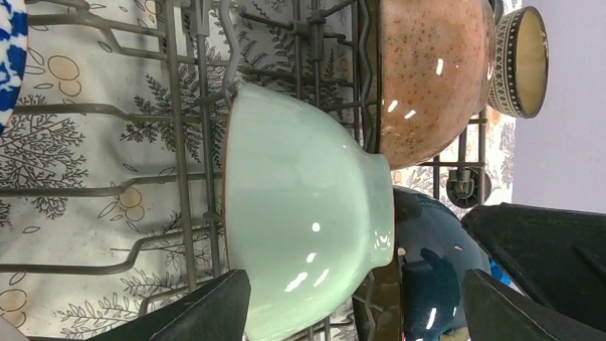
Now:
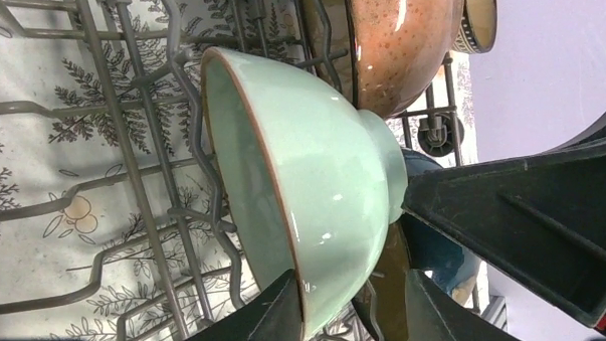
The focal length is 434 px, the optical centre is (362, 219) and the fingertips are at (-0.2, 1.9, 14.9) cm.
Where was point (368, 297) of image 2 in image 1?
[367, 328]
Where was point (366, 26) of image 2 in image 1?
[392, 83]
